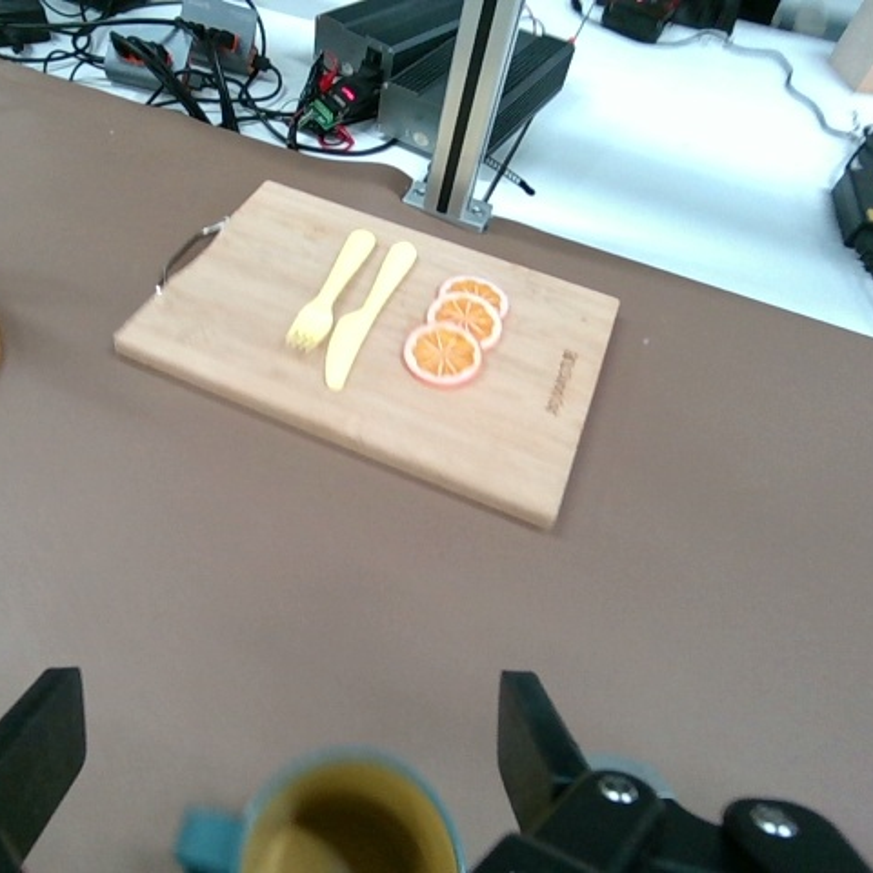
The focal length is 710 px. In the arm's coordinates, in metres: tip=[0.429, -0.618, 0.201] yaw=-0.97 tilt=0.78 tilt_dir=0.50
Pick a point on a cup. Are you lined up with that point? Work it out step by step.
Cup: at (342, 810)
Going straight down, the gripper lands at: (277, 823)
Offset right in the picture ≈ 0.025 m
Offset up in the picture ≈ 0.005 m
Picture right, in the arm's axes = (cos(yaw), sin(yaw)) = (cos(-0.97), sin(-0.97)) = (0.565, -0.825)
Picture up, in the arm's axes = (-sin(yaw), cos(yaw)) = (0.825, 0.565)
Move = offset right × picture right + offset up × picture up = 0.025 × (0.565, -0.825) + 0.005 × (0.825, 0.565) = (0.018, -0.018) m
New position = tip + move = (0.429, -0.618) + (0.018, -0.018) = (0.447, -0.636) m
Length of the move = √(0.018² + (-0.018)²) = 0.025 m
Lined up (within 0.02 m)? 0.025 ≥ 0.02, so no
